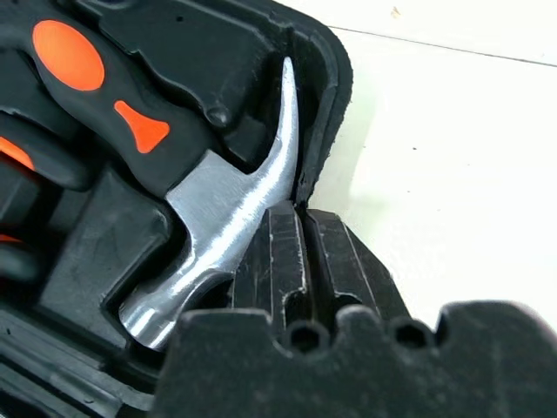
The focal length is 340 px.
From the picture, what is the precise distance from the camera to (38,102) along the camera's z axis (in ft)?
0.417

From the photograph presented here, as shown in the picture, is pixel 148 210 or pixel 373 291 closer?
pixel 373 291

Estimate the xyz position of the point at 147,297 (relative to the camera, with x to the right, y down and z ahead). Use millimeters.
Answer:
(-38, 27, 103)

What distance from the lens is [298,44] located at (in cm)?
11.5

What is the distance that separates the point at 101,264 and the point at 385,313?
9.4cm

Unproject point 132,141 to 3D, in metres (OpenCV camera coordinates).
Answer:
(-0.048, -0.022, 0.115)

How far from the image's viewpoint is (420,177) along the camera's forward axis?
12.7 centimetres

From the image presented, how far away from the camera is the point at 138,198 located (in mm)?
119

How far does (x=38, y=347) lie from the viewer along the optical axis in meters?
0.108

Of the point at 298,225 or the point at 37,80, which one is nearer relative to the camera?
the point at 298,225

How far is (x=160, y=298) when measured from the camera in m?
0.102

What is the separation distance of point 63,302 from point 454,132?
15.2cm

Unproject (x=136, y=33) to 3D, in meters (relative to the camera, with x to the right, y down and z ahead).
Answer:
(-0.050, -0.063, 0.124)

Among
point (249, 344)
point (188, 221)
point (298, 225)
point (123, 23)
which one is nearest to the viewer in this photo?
point (249, 344)

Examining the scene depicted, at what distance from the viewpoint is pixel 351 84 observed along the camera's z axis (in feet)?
0.368

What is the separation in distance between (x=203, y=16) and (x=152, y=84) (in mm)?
34

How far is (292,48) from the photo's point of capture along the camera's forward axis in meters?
0.117

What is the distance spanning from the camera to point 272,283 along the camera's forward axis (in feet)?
0.210

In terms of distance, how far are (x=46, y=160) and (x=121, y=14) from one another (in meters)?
0.061

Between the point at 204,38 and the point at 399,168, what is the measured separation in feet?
0.279

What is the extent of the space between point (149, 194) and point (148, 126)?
0.023 metres

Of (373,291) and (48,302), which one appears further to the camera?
(48,302)

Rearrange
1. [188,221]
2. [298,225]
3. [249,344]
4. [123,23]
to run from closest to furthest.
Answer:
[249,344] → [298,225] → [188,221] → [123,23]
